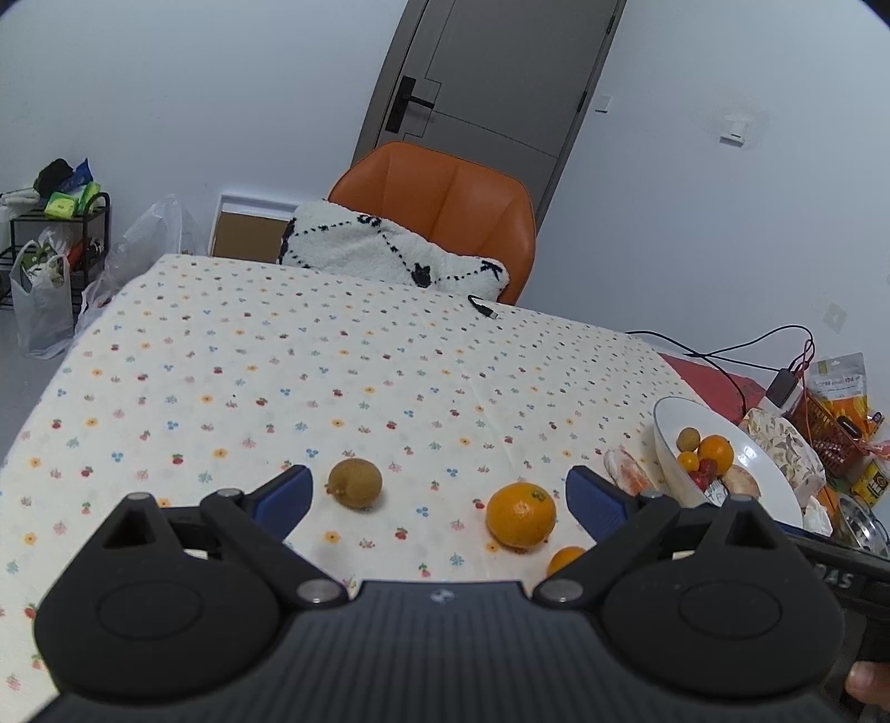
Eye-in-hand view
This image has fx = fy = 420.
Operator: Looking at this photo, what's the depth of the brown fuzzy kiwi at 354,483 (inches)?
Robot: Approximately 7.8 inches
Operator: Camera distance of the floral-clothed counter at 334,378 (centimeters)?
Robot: Approximately 29.7 centimeters
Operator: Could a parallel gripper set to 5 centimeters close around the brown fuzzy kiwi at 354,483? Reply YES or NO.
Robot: YES
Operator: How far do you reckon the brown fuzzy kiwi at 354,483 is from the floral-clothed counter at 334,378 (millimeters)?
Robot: Approximately 116 millimeters
